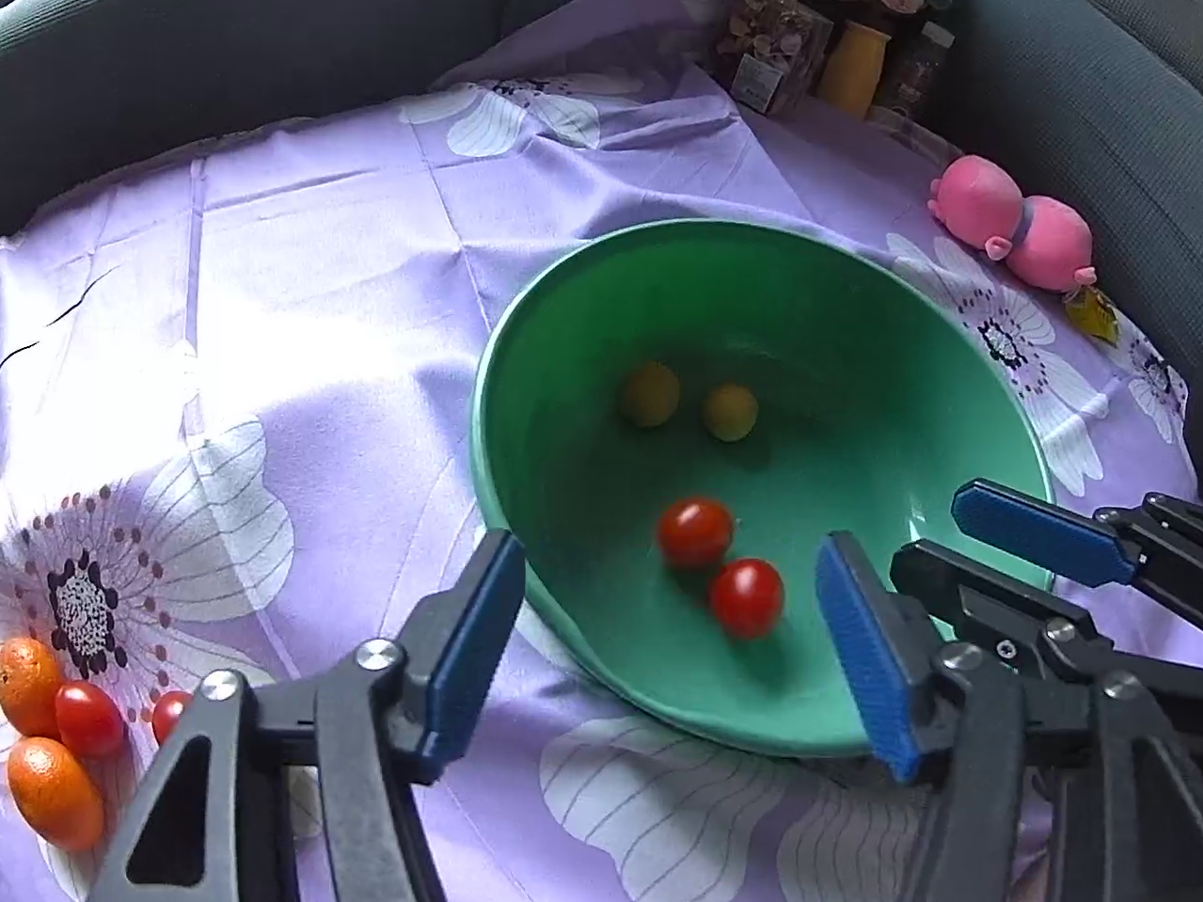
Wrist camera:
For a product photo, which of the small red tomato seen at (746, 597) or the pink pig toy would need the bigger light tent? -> the pink pig toy
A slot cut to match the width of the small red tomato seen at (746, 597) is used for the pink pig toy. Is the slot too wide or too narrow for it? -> too narrow
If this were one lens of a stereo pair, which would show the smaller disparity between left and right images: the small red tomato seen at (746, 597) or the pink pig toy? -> the pink pig toy
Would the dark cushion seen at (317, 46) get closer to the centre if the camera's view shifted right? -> no
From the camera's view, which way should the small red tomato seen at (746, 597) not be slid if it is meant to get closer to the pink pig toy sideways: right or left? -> left
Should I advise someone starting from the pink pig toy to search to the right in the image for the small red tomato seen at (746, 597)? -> no
